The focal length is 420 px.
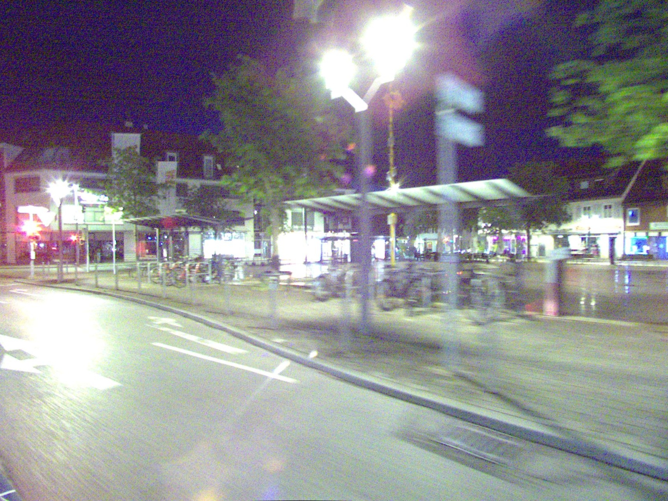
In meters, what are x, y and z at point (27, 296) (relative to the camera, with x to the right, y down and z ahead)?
(-10.60, 1.55, 13.67)

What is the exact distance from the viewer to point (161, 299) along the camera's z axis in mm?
11455

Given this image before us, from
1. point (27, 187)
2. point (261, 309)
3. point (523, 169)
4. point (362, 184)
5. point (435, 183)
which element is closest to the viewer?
point (362, 184)

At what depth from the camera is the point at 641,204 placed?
139 ft

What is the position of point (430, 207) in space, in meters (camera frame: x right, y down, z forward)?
(2.18, -0.95, 9.76)

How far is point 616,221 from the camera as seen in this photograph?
145ft

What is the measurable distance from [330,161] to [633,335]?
8.87 meters

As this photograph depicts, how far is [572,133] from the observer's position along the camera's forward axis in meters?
7.95

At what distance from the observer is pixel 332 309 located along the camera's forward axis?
9137 mm

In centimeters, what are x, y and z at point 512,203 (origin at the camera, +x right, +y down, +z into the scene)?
(356, -92, 864)

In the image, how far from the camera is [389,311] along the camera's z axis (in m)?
8.73

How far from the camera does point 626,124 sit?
7449 mm

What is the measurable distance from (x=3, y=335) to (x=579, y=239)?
5213cm

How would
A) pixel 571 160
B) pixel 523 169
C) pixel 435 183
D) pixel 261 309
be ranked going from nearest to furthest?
pixel 435 183
pixel 261 309
pixel 523 169
pixel 571 160

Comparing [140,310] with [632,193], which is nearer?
[140,310]

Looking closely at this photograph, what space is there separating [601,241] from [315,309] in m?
46.0

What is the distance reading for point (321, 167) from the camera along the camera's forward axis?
46.7 feet

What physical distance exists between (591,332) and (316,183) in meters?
8.44

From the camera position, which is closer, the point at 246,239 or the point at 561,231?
the point at 561,231

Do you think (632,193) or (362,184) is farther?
(632,193)

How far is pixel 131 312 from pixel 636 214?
4758 cm

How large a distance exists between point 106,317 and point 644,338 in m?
10.0

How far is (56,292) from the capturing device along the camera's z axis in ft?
49.0
